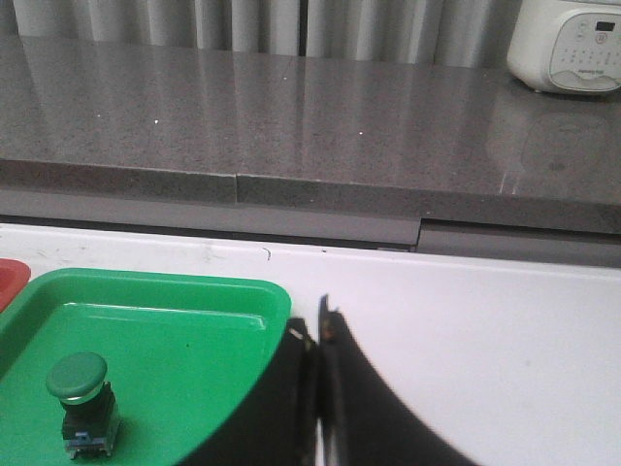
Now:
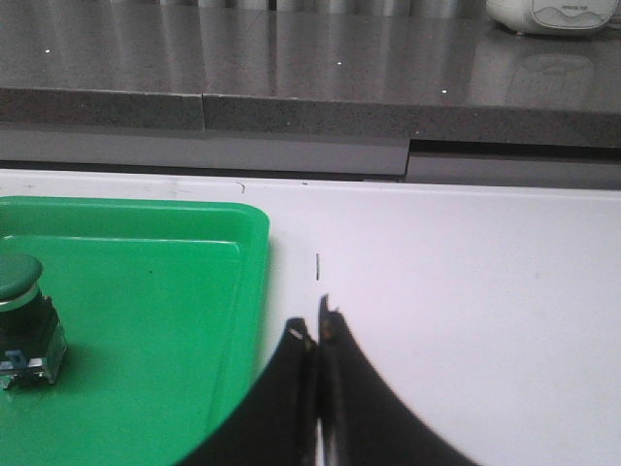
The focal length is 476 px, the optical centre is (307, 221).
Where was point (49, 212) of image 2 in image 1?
[103, 284]
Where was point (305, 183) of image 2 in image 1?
[324, 250]
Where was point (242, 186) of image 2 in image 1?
[268, 253]
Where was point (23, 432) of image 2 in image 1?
out of view
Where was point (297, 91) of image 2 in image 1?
[320, 170]
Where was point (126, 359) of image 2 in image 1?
[168, 435]
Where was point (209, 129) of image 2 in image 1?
[240, 202]
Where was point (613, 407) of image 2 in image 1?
out of view
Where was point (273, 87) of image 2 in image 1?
[299, 166]
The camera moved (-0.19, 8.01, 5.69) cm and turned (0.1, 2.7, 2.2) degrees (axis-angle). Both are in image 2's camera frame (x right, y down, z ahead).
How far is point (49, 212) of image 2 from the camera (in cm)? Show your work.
Match in image 1: (103, 284)
Lens distortion: small
Without the rotation = (103, 284) rotated by (-0.1, -2.7, -2.2) degrees = (79, 295)
Disparity in y = 295 − 212 = 83 px
Pixels from centre = 295 − 221 = 74 px
Depth = (focal length × move down − pixels from centre × move ahead) ÷ disparity = (476 × 8.01 − 74 × 5.69) ÷ 83 = (3812.76 − 421.06) ÷ 83 = 3391.7 ÷ 83 = 40.9 cm
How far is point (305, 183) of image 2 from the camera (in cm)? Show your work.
Match in image 1: (324, 250)
Lens distortion: small
Without the rotation = (324, 250) rotated by (-0.1, -2.7, -2.2) degrees = (303, 251)
Disparity in y = 251 − 183 = 68 px
Pixels from centre = 251 − 221 = 30 px
Depth = (focal length × move down − pixels from centre × move ahead) ÷ disparity = (476 × 8.01 − 30 × 5.69) ÷ 68 = (3812.76 − 170.7) ÷ 68 = 3642.06 ÷ 68 = 53.6 cm
